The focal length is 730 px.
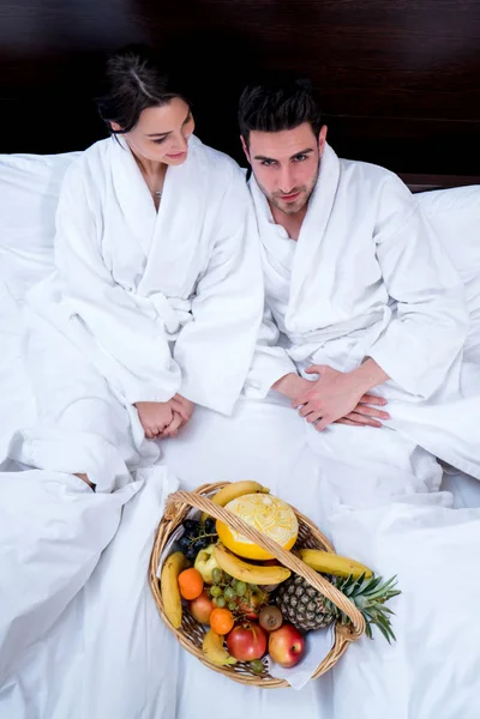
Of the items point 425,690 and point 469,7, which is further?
point 469,7

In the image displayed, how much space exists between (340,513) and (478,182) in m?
1.09

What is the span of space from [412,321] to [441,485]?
0.43m

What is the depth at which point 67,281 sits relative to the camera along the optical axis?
1879 millimetres

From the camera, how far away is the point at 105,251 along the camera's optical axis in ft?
6.17

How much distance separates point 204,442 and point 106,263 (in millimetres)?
533

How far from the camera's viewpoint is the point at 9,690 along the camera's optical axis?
1.41 m

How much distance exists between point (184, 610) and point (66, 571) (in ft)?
0.85

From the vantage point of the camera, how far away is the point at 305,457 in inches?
72.8

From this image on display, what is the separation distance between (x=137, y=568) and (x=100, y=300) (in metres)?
0.68

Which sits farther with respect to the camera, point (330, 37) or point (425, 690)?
point (330, 37)

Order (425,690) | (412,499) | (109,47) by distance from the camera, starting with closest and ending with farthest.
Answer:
(425,690) → (412,499) → (109,47)

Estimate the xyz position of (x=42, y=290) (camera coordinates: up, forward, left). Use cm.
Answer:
(18, 195, 53)

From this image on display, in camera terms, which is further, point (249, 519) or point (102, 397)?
point (102, 397)

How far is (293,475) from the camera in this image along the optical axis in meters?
1.81

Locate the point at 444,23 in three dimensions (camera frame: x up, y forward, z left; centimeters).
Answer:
(86, 187, -52)

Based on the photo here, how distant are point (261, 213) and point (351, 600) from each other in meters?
0.99

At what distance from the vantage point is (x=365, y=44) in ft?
6.28

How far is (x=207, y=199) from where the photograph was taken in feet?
6.12

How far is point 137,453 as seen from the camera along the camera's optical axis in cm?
182

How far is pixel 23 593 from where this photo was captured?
143cm

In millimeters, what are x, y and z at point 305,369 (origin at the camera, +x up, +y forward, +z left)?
(-27, 1959, -175)

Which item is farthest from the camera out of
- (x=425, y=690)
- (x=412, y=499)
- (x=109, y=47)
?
(x=109, y=47)
